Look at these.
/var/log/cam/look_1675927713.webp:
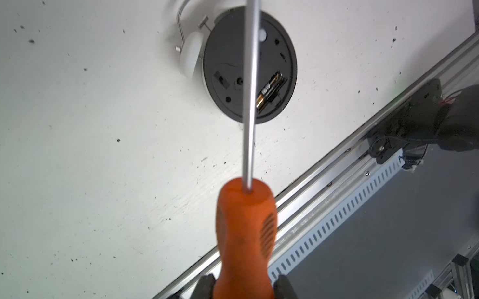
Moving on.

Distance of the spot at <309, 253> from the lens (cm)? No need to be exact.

approx. 40 centimetres

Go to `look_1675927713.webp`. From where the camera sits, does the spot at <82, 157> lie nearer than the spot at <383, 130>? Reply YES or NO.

YES

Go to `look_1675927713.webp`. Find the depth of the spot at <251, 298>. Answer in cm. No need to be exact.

approx. 7 centimetres

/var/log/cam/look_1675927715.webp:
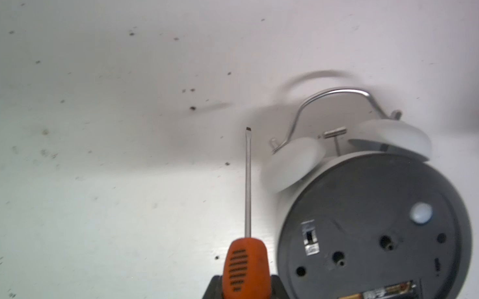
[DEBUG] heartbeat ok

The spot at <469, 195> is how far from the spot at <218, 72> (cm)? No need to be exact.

approx. 23 centimetres

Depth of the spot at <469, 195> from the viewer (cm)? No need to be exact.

approx. 17 centimetres

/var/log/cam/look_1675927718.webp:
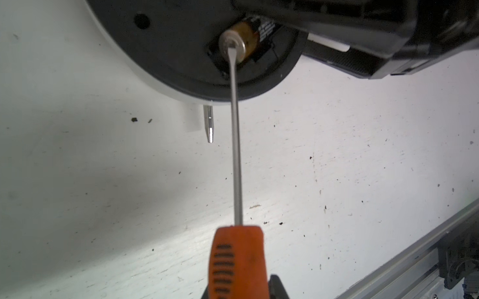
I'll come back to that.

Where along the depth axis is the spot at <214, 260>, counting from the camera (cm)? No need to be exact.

approx. 7 centimetres

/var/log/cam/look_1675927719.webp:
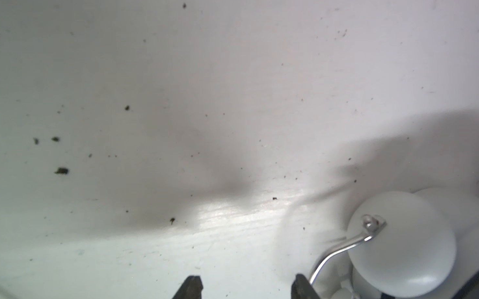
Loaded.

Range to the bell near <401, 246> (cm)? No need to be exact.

approx. 10 centimetres

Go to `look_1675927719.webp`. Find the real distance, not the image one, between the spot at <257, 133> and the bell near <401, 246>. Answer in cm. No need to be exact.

approx. 8 centimetres

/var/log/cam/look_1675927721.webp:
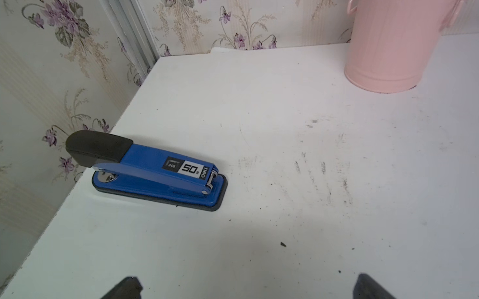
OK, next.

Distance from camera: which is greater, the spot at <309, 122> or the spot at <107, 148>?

the spot at <309, 122>

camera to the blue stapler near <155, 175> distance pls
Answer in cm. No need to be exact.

approx. 20 centimetres

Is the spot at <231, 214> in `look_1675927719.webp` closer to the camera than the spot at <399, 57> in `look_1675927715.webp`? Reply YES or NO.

YES

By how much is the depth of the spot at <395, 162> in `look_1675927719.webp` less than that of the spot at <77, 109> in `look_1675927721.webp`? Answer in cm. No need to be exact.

21 centimetres

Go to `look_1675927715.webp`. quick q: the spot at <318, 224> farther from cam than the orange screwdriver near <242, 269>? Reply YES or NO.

YES

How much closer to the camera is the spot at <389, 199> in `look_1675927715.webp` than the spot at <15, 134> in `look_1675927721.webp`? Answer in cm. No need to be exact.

14 centimetres

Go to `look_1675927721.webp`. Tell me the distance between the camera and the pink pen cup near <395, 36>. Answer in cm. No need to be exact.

approx. 23 centimetres

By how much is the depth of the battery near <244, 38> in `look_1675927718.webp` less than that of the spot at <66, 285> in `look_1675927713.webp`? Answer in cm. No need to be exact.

17 centimetres

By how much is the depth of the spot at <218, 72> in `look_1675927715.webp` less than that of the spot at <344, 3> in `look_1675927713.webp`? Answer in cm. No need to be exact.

17 centimetres

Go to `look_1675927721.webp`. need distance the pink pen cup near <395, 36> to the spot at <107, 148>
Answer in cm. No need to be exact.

approx. 30 centimetres

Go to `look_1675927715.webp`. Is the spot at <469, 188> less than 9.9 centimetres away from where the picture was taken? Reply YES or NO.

NO

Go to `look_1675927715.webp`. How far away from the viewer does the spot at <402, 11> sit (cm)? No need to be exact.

approx. 17 centimetres

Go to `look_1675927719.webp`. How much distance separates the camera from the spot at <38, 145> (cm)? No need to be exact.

approx. 9 centimetres

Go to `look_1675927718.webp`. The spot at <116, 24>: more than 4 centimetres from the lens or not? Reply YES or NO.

YES

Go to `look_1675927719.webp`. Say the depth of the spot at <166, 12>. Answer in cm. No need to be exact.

approx. 9 centimetres

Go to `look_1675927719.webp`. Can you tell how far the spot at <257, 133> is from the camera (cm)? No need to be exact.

approx. 11 centimetres

